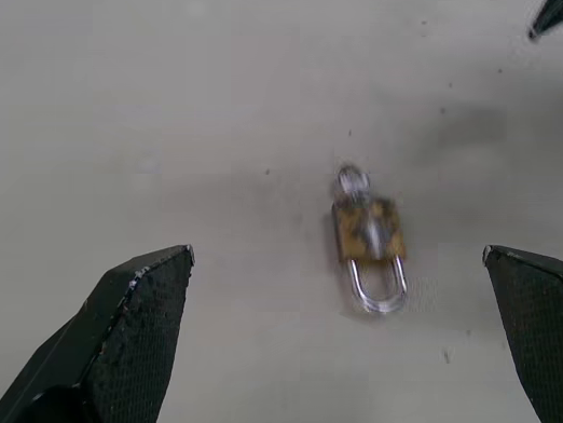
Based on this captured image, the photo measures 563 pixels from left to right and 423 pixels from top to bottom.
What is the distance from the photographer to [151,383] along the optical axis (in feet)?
0.247

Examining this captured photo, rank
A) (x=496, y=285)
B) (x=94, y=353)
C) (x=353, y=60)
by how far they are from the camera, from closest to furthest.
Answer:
(x=94, y=353)
(x=496, y=285)
(x=353, y=60)

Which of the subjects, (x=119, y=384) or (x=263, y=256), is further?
(x=263, y=256)

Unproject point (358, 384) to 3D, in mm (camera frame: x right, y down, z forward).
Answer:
(22, 50, 121)

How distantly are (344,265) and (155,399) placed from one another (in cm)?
8.2

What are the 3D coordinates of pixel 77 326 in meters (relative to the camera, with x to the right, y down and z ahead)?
(-0.031, 0.018, 0.065)

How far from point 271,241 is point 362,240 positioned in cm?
3.2

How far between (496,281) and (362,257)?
54mm

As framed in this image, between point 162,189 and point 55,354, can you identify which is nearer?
point 55,354

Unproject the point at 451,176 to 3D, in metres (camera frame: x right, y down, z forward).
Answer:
(0.067, -0.014, 0.165)

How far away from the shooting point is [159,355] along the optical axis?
3.15 inches

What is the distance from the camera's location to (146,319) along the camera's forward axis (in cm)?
7.5

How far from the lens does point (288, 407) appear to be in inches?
4.30

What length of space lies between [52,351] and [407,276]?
0.111 metres

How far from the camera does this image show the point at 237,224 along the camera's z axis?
0.480ft

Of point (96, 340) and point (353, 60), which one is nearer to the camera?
point (96, 340)

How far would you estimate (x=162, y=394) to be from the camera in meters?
0.080

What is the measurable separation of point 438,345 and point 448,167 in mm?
73

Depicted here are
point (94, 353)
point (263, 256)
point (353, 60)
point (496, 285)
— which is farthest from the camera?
point (353, 60)

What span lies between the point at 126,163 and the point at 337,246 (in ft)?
0.258

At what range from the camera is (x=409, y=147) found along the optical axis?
0.557 feet

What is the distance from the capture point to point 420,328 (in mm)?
133

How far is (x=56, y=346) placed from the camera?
2.46 inches
